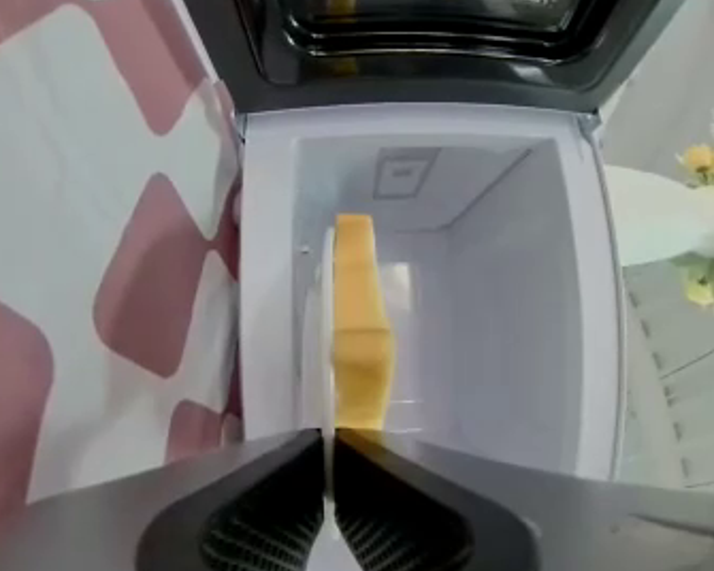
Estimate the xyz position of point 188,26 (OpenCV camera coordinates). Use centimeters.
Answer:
(-7.9, -12.4, 11.4)

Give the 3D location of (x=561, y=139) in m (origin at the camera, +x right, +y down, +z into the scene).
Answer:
(0.138, -0.095, 0.184)

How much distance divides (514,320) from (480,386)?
0.11 meters

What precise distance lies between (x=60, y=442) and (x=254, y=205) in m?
0.15

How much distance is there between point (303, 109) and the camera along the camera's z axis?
0.18 meters

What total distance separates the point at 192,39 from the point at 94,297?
13.2 cm

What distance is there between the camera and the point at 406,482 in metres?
0.07

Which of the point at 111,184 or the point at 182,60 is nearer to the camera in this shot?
the point at 111,184

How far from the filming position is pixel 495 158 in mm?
226

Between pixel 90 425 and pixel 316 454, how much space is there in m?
0.07

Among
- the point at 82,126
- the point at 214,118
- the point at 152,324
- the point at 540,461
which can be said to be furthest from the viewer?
the point at 540,461

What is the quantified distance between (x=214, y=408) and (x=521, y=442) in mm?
235

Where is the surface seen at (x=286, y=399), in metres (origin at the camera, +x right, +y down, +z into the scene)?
(-0.038, 0.063, 0.169)

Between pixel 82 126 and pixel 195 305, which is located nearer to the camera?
pixel 82 126

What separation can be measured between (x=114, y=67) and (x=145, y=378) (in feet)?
0.39

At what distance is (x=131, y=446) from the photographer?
0.315 ft

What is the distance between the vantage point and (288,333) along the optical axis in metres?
0.17

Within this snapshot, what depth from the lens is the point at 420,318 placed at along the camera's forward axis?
44.0cm

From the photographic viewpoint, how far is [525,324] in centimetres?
24.3

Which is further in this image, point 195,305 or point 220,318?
point 220,318

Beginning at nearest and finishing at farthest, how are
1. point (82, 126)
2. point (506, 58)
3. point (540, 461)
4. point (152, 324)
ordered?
point (82, 126) → point (152, 324) → point (506, 58) → point (540, 461)

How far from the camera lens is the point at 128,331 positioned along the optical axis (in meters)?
0.10

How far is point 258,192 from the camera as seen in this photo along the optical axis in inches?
6.99
